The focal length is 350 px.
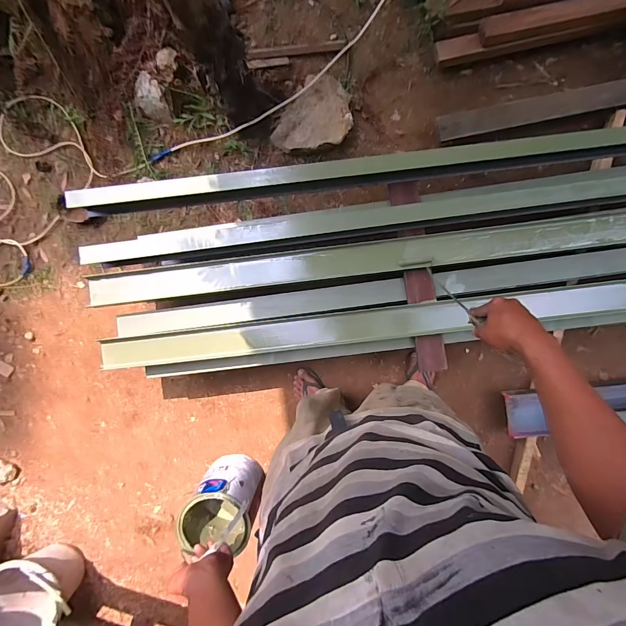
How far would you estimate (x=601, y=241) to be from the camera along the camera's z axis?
3.369ft

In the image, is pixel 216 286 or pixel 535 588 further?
pixel 216 286

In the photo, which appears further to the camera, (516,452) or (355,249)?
(516,452)

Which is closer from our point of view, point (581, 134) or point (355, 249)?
point (355, 249)

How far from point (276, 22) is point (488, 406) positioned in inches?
67.27

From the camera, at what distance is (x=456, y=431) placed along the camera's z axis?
0.54m

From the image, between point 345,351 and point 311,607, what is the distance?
1.02 meters

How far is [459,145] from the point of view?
4.316 feet

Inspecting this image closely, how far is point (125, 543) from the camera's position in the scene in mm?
1418

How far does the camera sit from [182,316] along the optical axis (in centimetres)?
119.6

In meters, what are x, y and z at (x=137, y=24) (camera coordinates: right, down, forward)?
(-0.607, -1.005, 1.291)

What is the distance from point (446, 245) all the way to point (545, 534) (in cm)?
94.1

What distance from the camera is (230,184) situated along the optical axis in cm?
108.1

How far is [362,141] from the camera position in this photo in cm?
138.6

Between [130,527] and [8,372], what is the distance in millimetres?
787

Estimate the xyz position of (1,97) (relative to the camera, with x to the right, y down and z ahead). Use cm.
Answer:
(-120.3, -83.6, 146.7)

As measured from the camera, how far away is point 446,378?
1342 mm

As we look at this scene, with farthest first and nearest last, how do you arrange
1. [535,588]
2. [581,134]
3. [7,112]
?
[7,112] > [581,134] > [535,588]

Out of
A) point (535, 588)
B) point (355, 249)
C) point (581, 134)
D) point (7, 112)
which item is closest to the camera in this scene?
point (535, 588)

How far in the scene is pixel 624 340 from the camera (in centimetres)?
121.0

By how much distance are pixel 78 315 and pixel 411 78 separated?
160.2 cm

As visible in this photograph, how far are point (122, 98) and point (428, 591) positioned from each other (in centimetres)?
177.9

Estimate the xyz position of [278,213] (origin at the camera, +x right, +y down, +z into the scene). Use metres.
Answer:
(-0.130, -0.394, 1.413)
